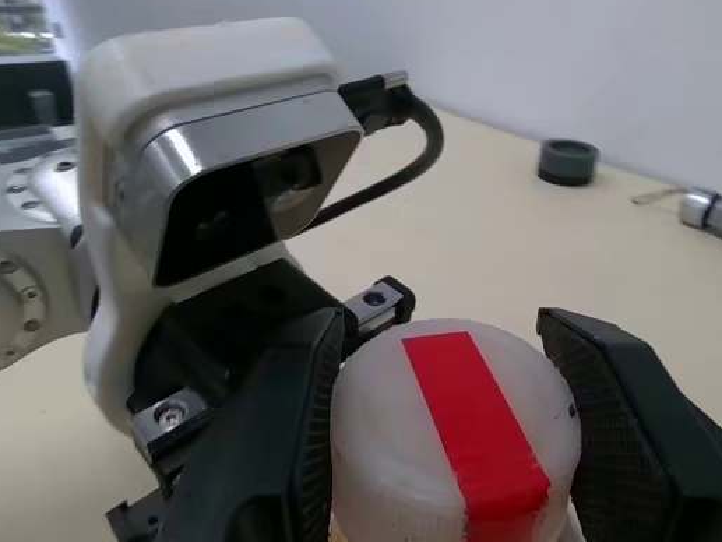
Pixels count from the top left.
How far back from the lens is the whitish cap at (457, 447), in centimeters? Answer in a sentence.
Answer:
The estimated depth of the whitish cap at (457, 447) from the camera is 7.5 cm.
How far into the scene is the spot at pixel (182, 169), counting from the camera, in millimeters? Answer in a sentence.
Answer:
The spot at pixel (182, 169) is at a depth of 95 mm.
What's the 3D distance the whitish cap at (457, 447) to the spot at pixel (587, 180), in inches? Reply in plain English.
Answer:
Straight-line distance, the whitish cap at (457, 447) to the spot at pixel (587, 180): 24.1 in.
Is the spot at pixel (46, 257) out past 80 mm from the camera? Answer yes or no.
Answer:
Yes
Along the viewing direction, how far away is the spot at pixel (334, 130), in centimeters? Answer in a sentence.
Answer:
In camera coordinates, the spot at pixel (334, 130) has a depth of 10.9 cm.
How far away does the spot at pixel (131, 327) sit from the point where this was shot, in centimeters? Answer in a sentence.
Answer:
From the lens, the spot at pixel (131, 327) is about 15.0 cm away.
